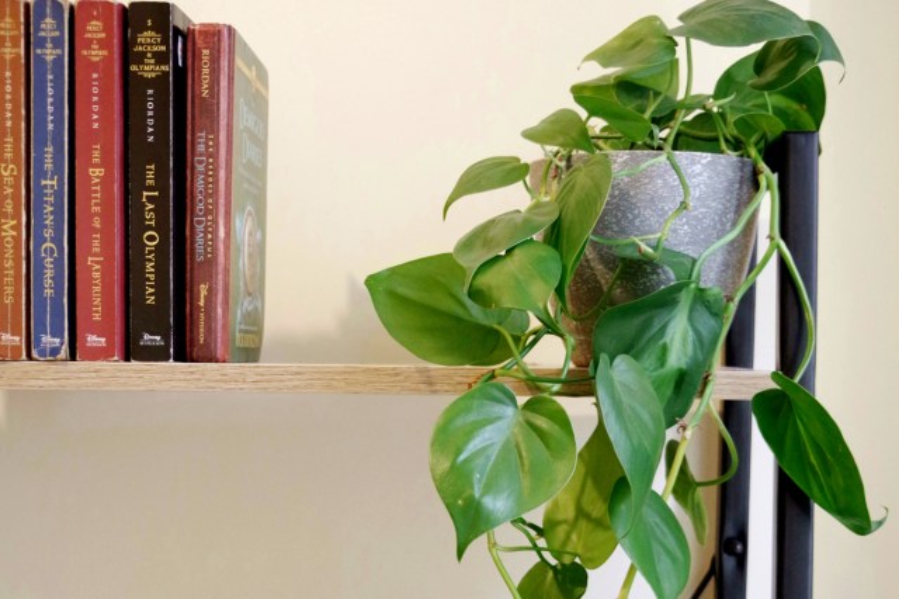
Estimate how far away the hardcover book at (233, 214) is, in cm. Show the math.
Endpoints: (228, 25), (226, 362)
True size ≈ 27.9 cm
Size in the image = √((228 − 226)² + (362 − 25)²) = 337 px
Focal length ≈ 950 px
Depth = focal length × true size / size in the image = 950 × 27.9 / 337 = 78.6 cm
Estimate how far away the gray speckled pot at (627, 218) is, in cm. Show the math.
Endpoints: (529, 183), (756, 183)
True size ≈ 17.2 cm
Size in the image = 756 − 529 = 227 px
Depth = focal length × true size / size in the image = 950 × 17.2 / 227 = 72.0 cm
